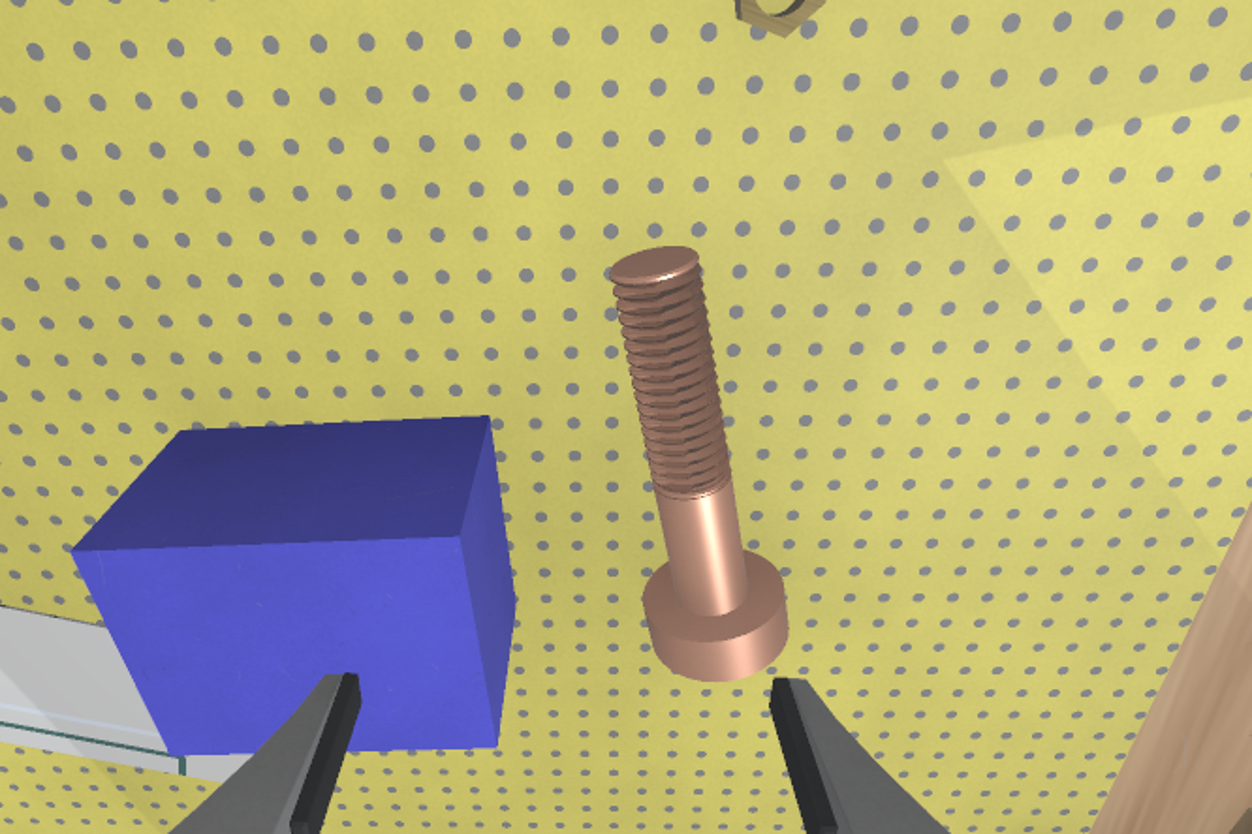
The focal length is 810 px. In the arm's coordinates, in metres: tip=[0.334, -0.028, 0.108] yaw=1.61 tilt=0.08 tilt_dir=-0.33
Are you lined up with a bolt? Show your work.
Bolt: pixel (692, 481)
Going straight down, the gripper lands at: (575, 498)
Offset right in the picture ~ 0.023 m
Offset up in the picture ~ 0.019 m
Picture right, in the arm's axes = (cos(yaw), sin(yaw)) = (cos(1.61), sin(1.61)) = (-0.039, 0.999)
Picture up, in the arm's axes = (-sin(yaw), cos(yaw)) = (-0.999, -0.039)
Move = offset right * picture right + offset up * picture up = 0.023 * (-0.039, 0.999) + 0.019 * (-0.999, -0.039) = (-0.020, 0.022) m
New position = tip + move = (0.334, -0.028) + (-0.020, 0.022) = (0.314, -0.006) m
Length of the move = sqrt((-0.020)**2 + 0.022**2) = 0.030 m
Lined up (within 0.02 m)? 0.030 >= 0.02, so no
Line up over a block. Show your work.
Block: pixel (313, 581)
Going straight down, the gripper lands at: (575, 498)
Offset right in the picture ~ -0.045 m
Offset up in the picture ~ 0.010 m, ignoring height (the point only appears below the landing spot because of the viewpoint)
Picture right, in the arm's axes = (cos(yaw), sin(yaw)) = (cos(1.61), sin(1.61)) = (-0.039, 0.999)
Picture up, in the arm's axes = (-sin(yaw), cos(yaw)) = (-0.999, -0.039)
Move = offset right * picture right + offset up * picture up = -0.045 * (-0.039, 0.999) + 0.010 * (-0.999, -0.039) = (-0.008, -0.045) m
New position = tip + move = (0.334, -0.028) + (-0.008, -0.045) = (0.326, -0.073) m
Length of the move = sqrt((-0.008)**2 + (-0.045)**2) = 0.046 m
Lined up before moving (within 0.02 m)? 0.046 >= 0.02, so no
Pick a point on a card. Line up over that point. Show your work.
Card: pixel (64, 692)
Going straight down, the gripper lands at: (575, 498)
Offset right in the picture ~ -0.137 m
Offset up in the picture ~ -0.068 m
Picture right, in the arm's axes = (cos(yaw), sin(yaw)) = (cos(1.61), sin(1.61)) = (-0.039, 0.999)
Picture up, in the arm's axes = (-sin(yaw), cos(yaw)) = (-0.999, -0.039)
Move = offset right * picture right + offset up * picture up = -0.137 * (-0.039, 0.999) + (-0.068) * (-0.999, -0.039) = (0.073, -0.134) m
New position = tip + move = (0.334, -0.028) + (0.073, -0.134) = (0.407, -0.162) m
Length of the move = sqrt(0.073**2 + (-0.134)**2) = 0.153 m
Lined up before moving (within 0.02 m)? 0.153 >= 0.02, so no
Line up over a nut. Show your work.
Nut: pixel (803, 0)
Going straight down, the gripper lands at: (575, 498)
Offset right in the picture ~ 0.034 m
Offset up in the picture ~ 0.098 m
Picture right, in the arm's axes = (cos(yaw), sin(yaw)) = (cos(1.61), sin(1.61)) = (-0.039, 0.999)
Picture up, in the arm's axes = (-sin(yaw), cos(yaw)) = (-0.999, -0.039)
Move = offset right * picture right + offset up * picture up = 0.034 * (-0.039, 0.999) + 0.098 * (-0.999, -0.039) = (-0.099, 0.030) m
New position = tip + move = (0.334, -0.028) + (-0.099, 0.030) = (0.235, 0.002) m
Length of the move = sqrt((-0.099)**2 + 0.030**2) = 0.103 m
Lined up before moving (within 0.02 m)? 0.103 >= 0.02, so no
